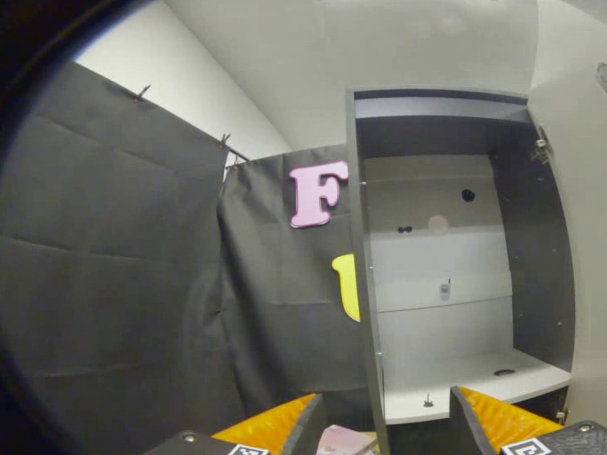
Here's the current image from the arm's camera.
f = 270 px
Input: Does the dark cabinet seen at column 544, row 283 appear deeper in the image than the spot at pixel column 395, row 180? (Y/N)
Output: N
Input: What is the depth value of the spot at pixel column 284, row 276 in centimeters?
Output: 108.5cm
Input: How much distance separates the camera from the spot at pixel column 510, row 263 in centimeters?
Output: 52.7cm
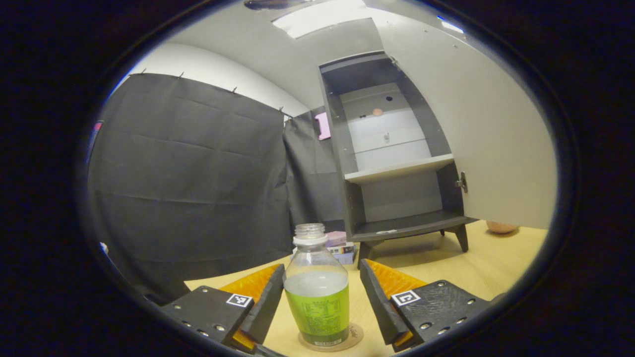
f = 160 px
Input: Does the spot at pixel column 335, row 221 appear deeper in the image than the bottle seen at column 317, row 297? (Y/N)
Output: Y
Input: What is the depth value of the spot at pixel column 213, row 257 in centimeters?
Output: 69.9cm
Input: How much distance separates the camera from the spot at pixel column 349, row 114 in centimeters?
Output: 81.6cm
